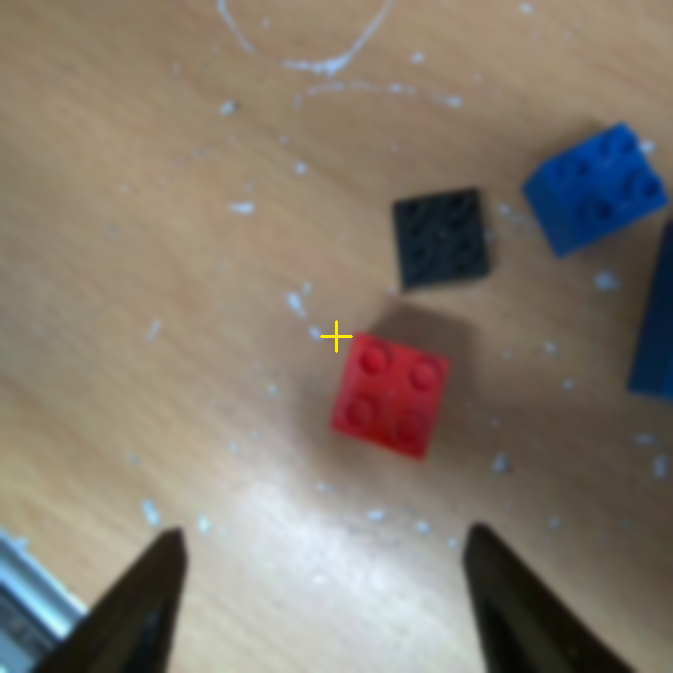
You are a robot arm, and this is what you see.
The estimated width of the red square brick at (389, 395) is 31 mm.
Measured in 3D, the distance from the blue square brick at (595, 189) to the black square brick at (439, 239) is 56 mm.
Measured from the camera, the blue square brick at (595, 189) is 134 mm away.
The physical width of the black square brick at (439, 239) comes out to 32 mm.
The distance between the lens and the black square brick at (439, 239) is 138 mm.
